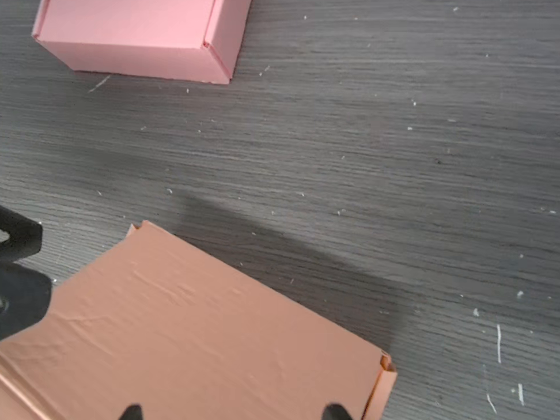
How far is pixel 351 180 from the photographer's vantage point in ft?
0.773

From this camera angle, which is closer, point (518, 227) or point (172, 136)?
point (518, 227)

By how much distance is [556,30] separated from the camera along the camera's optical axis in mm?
224

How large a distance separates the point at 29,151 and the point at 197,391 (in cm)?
26.5

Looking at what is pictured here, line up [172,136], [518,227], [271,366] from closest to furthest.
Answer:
1. [271,366]
2. [518,227]
3. [172,136]

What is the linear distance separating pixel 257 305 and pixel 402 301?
0.265 feet

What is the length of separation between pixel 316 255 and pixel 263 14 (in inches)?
6.37

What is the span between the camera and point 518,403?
0.199 m

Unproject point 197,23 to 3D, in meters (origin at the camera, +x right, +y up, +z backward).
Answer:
(-0.053, 0.108, -0.234)

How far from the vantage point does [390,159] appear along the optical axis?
232 millimetres

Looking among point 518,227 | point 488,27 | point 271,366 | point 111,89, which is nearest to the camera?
point 271,366

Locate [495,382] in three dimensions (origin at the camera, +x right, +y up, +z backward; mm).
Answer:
(102, -78, -202)

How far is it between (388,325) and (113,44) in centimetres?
23.8

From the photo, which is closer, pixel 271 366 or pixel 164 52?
pixel 271 366

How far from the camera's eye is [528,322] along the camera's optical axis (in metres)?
0.203

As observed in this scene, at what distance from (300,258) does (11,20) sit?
0.348 m

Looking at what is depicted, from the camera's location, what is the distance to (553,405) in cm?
19.6

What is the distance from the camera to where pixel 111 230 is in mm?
271

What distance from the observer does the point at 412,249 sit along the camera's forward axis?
8.71 inches

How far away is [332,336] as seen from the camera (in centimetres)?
18.5

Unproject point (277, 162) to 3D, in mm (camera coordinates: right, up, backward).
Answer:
(-3, 28, -249)

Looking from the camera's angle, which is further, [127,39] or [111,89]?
[111,89]

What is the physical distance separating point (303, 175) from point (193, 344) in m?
0.120
